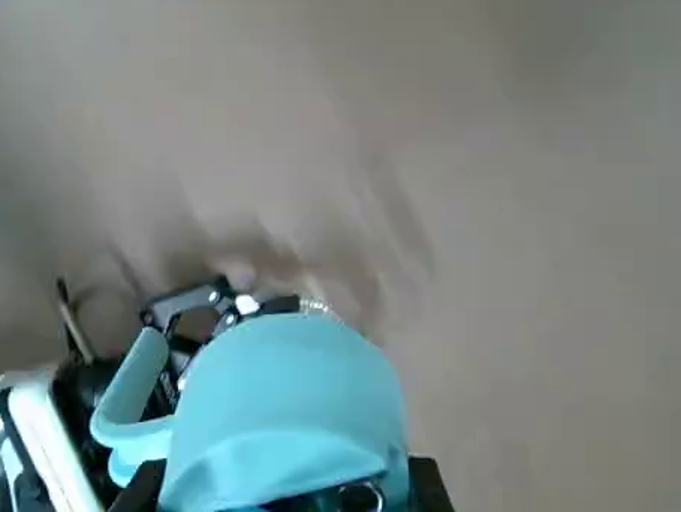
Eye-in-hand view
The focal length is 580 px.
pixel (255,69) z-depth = 38.2 centimetres
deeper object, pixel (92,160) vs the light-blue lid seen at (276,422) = Pixel (92,160)
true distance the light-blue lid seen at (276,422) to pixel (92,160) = 35.6 centimetres
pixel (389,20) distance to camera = 36.1 centimetres
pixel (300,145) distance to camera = 38.9 centimetres
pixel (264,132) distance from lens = 39.1 centimetres
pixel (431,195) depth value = 38.3 centimetres
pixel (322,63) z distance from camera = 37.4 centimetres
